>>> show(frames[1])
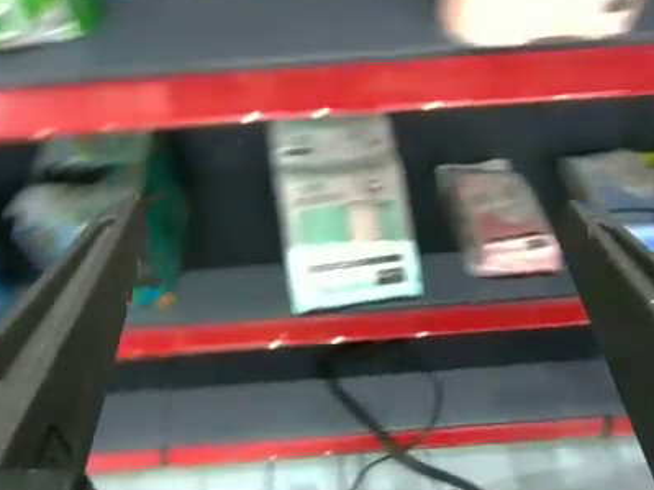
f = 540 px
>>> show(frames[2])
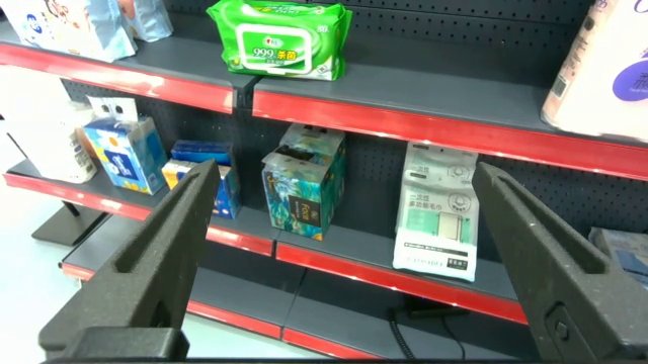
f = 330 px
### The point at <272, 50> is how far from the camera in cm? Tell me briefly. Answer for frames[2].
Looks like 49.7 cm.

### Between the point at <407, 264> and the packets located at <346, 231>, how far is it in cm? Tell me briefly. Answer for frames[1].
Close to 9.2 cm.

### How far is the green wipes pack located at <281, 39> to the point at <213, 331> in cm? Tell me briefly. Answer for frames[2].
Around 90.8 cm.

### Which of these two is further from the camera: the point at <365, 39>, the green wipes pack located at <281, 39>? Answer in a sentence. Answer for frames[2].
The point at <365, 39> is further away.

